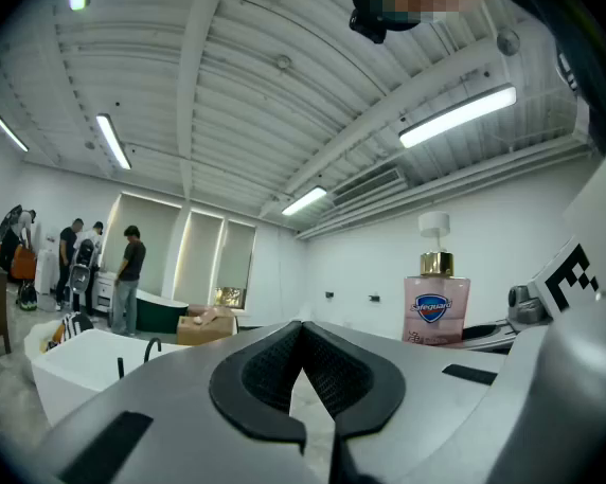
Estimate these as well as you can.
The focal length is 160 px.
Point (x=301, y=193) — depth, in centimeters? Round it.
I'd estimate 294 cm.
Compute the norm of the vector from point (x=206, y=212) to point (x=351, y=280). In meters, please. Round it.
That's roughly 3.59 m.
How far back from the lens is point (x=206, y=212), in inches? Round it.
Around 132 in.
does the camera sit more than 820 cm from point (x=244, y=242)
nope
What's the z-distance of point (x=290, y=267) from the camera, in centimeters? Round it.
Maybe 426 cm.
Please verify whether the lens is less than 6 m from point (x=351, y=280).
yep
